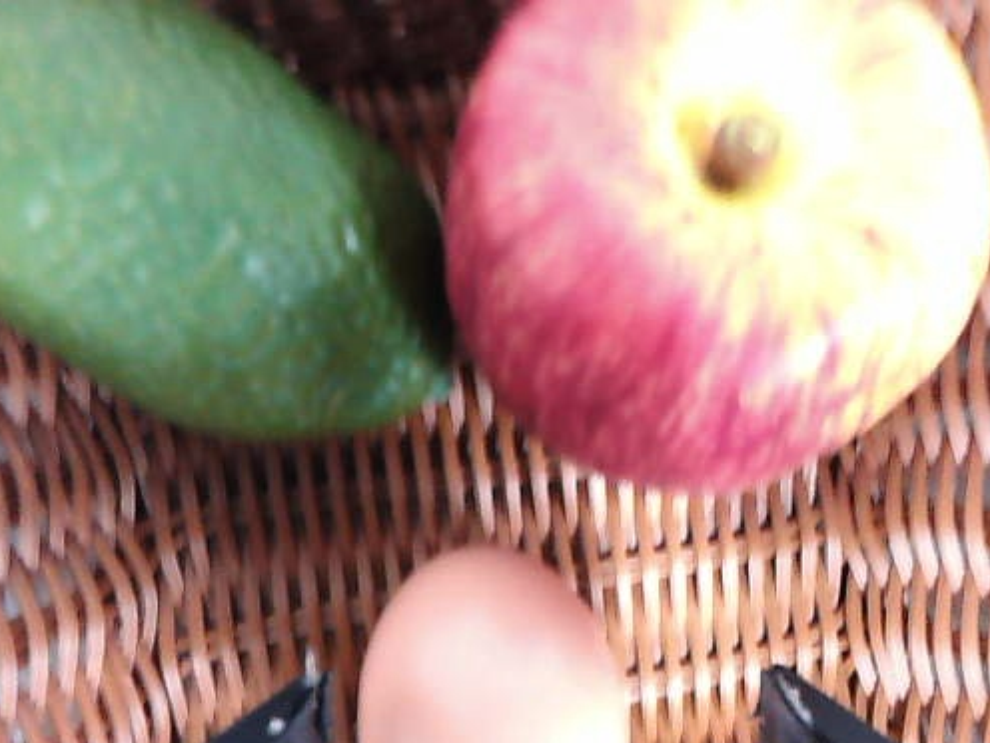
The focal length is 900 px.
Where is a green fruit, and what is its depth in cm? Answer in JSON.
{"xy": [132, 188], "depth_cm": 10.8}
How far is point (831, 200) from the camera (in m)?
0.099
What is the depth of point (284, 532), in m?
0.166
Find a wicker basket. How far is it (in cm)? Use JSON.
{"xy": [114, 578], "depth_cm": 15.7}
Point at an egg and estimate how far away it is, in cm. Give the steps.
Position in the image: (492, 708)
Opposite edges: (358, 738), (627, 738)
Size in the image = 627 − 358 = 269 px
True size ≈ 4.2 cm
Depth = focal length × true size ÷ size in the image = 900 × 4.2 ÷ 269 = 14.1 cm
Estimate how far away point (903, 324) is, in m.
0.103
